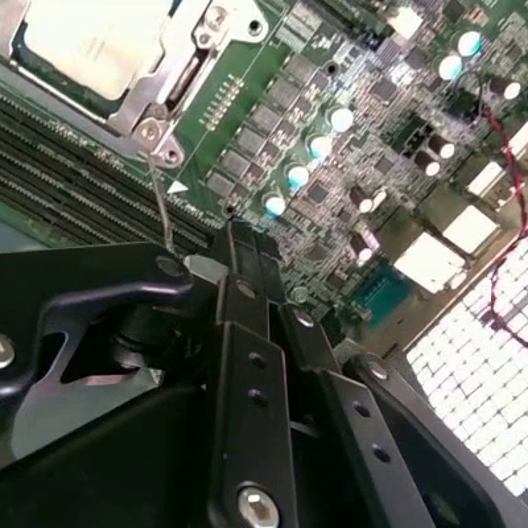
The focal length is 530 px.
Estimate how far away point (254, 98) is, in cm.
19.7
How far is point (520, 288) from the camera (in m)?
0.175
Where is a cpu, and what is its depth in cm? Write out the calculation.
Pixel: (98, 23)
Endpoints: (24, 37), (160, 37)
Span in the image = 160 - 24 = 136 px
True span ≈ 4.7 cm
Depth = focal length * true span / span in the image = 530 * 4.7 / 136 = 18.3 cm
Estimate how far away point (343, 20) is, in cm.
18.2
